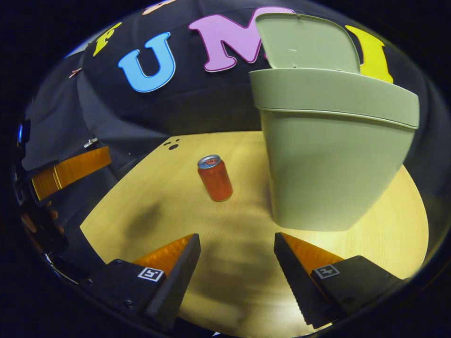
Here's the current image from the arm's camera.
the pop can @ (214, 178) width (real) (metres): 0.058
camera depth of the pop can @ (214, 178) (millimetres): 316
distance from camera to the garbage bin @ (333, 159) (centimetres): 13.3
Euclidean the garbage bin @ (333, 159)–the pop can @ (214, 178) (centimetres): 23.5
